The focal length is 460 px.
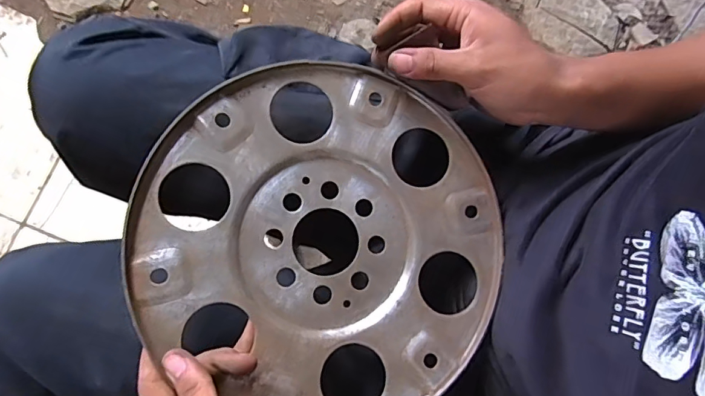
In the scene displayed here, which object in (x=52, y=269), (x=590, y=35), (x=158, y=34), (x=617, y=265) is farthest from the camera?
(x=590, y=35)

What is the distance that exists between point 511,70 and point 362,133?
0.381 ft

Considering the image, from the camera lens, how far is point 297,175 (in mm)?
342

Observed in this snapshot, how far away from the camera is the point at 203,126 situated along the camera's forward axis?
0.33 meters

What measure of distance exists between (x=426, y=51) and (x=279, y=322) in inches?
8.75

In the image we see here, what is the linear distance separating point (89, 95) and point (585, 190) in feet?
1.26

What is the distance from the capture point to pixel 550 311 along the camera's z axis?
333mm

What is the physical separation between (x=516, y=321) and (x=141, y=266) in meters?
0.27

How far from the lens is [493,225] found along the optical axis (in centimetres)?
35.5

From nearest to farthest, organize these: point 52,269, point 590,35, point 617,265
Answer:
point 617,265
point 52,269
point 590,35

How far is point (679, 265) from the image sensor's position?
25.9cm

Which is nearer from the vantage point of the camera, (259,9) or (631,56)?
(631,56)

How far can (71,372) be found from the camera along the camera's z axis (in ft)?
1.12

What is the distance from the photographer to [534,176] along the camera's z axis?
1.281 feet

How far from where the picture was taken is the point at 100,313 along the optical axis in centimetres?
34.7

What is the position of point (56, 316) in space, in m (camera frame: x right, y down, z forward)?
(-0.214, 0.085, 0.339)

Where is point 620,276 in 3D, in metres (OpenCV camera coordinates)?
(0.181, 0.053, 0.310)

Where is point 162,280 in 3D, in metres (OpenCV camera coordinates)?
(-0.127, 0.055, 0.311)

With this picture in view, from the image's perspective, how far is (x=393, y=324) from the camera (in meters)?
0.34

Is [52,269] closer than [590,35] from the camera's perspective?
Yes

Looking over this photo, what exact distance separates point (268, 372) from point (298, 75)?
0.699ft

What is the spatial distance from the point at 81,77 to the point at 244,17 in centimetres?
66.1

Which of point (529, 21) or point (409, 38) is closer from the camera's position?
point (409, 38)
